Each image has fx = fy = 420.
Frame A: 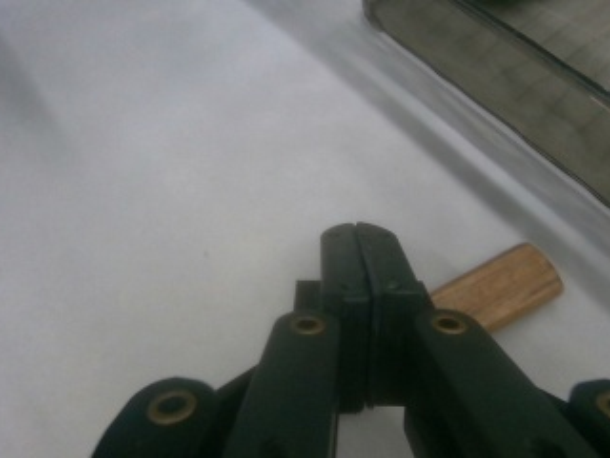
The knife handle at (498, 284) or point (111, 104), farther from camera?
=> point (111, 104)
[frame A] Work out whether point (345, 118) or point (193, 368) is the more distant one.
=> point (345, 118)
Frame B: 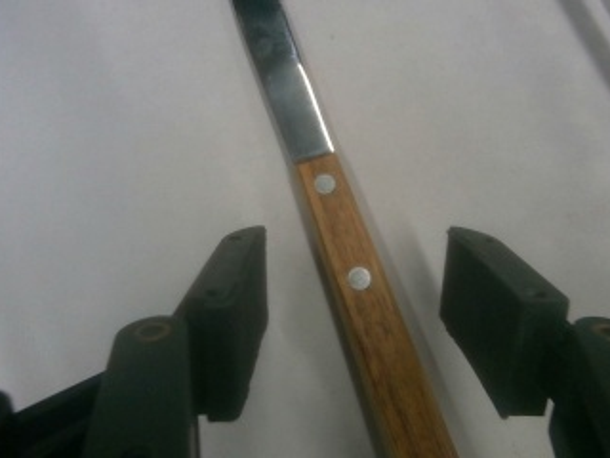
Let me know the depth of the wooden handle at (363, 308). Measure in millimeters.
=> about 108 mm
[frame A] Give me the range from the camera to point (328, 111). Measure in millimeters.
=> about 143 mm
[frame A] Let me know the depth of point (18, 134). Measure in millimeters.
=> about 154 mm
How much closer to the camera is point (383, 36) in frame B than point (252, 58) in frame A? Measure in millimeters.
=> 23 mm
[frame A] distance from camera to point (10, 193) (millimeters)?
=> about 143 mm
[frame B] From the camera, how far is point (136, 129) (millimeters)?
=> about 132 mm
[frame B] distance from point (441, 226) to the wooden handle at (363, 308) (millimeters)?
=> about 36 mm
